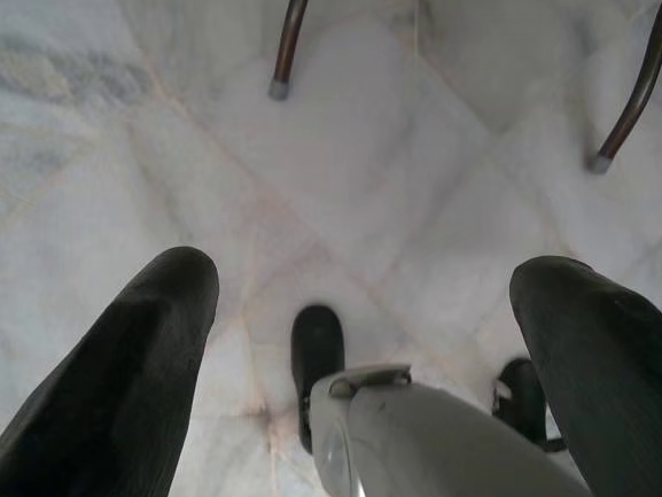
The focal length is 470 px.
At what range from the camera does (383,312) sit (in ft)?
2.082

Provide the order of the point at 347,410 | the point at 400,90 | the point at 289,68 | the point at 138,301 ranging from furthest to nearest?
the point at 400,90
the point at 289,68
the point at 347,410
the point at 138,301

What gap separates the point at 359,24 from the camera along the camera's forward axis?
653mm

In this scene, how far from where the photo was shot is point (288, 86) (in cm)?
61.9

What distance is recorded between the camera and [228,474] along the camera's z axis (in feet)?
1.993

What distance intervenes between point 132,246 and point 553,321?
2.001 feet

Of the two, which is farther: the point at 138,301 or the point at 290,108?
the point at 290,108

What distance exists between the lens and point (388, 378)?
261 millimetres

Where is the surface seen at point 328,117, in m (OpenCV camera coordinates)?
(-0.003, -0.180, 0.642)

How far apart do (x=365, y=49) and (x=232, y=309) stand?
402 mm

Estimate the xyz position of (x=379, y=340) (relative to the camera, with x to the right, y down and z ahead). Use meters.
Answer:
(0.065, 0.125, 0.632)

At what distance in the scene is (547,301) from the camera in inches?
3.54

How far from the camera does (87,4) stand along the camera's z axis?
24.72 inches

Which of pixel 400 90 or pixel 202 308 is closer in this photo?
pixel 202 308

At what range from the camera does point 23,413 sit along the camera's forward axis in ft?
0.219

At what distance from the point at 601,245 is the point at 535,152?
0.165 meters

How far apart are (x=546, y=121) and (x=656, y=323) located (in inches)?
26.77

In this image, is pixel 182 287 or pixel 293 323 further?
pixel 293 323

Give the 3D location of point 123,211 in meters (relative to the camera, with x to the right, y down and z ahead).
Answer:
(-0.275, -0.048, 0.617)

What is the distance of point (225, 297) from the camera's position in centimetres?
61.9

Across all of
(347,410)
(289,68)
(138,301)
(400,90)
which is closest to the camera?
(138,301)

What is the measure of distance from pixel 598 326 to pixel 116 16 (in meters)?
0.725

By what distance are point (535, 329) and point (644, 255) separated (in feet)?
2.325
